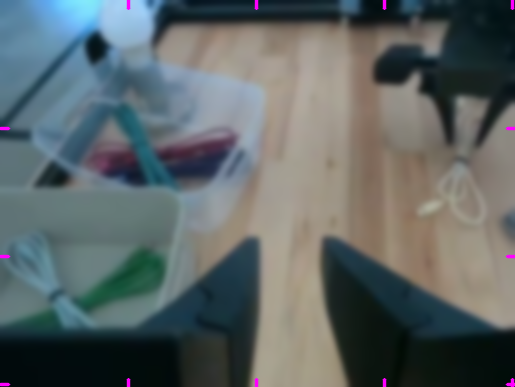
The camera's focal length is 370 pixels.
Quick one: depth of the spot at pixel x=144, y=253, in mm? about 342mm
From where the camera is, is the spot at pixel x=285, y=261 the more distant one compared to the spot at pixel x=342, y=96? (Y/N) N
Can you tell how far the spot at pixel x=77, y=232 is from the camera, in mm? about 347mm
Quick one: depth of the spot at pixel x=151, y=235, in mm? about 341mm
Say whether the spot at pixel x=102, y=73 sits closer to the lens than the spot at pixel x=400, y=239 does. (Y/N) N
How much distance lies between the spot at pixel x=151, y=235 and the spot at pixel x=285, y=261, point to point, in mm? about 126mm
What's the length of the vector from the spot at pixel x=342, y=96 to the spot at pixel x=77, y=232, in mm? about 351mm
